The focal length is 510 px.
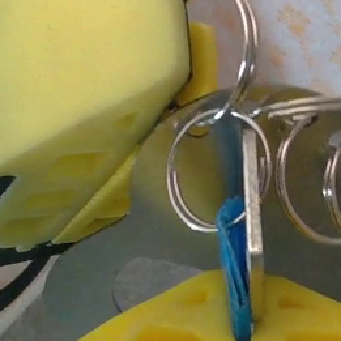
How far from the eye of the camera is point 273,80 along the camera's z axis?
0.80 metres

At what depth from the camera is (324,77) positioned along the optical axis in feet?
2.31

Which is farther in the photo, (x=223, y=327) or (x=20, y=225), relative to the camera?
(x=20, y=225)

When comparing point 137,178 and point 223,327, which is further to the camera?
point 137,178

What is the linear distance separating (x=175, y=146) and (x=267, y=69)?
2.431ft

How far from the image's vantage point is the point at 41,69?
82 millimetres

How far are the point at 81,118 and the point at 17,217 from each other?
0.03 meters

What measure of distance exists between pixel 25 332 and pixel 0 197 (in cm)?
70.8

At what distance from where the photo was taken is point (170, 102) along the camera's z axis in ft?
0.27

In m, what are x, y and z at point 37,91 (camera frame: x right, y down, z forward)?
(-0.020, -0.012, 0.082)

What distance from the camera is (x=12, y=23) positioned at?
0.274ft

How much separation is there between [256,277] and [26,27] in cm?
5.2

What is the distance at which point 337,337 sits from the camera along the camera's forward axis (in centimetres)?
7.1

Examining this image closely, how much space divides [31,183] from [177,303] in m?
0.03

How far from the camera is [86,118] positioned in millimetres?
81

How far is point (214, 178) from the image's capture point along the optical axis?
3.44 inches

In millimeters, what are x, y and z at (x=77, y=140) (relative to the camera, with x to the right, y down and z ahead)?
(-14, -5, 84)

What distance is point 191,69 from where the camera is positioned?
0.267 feet

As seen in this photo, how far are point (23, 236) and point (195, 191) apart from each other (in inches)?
1.75

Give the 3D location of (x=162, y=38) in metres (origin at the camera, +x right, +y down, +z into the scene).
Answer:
(-0.001, -0.020, 0.078)
